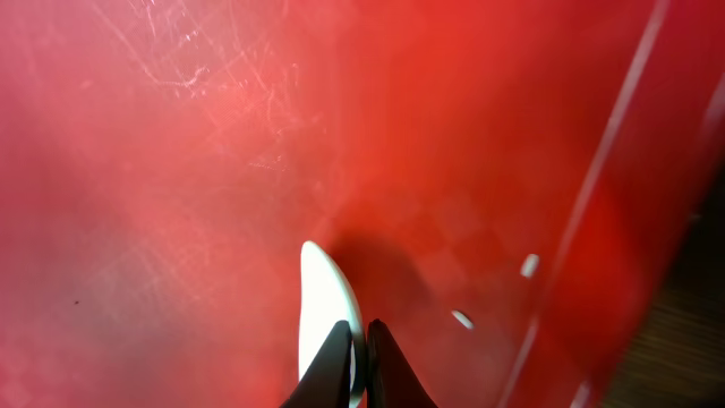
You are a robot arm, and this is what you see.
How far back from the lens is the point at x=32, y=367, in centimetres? 14.3 cm
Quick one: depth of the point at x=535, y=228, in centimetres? 9.7 cm
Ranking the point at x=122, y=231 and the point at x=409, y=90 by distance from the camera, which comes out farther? the point at x=122, y=231
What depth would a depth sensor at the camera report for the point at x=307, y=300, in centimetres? 11.0 cm
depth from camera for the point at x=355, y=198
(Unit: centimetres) 10.4 cm
